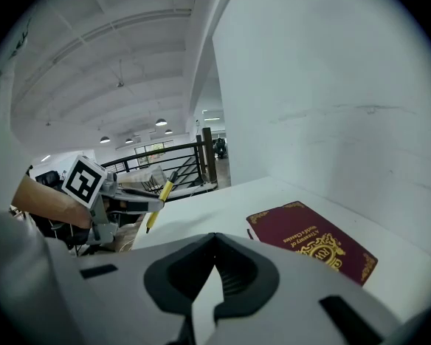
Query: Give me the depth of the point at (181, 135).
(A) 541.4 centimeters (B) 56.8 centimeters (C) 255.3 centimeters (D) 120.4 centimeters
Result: (A)
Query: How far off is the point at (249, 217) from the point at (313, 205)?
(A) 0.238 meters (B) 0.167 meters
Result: (A)
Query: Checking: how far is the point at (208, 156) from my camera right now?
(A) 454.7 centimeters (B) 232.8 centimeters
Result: (B)
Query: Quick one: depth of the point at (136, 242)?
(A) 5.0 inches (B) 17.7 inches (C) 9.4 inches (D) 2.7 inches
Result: (C)
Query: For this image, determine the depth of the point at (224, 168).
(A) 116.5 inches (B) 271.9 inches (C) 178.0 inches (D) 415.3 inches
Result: (C)
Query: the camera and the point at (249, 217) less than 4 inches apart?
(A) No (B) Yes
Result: (A)
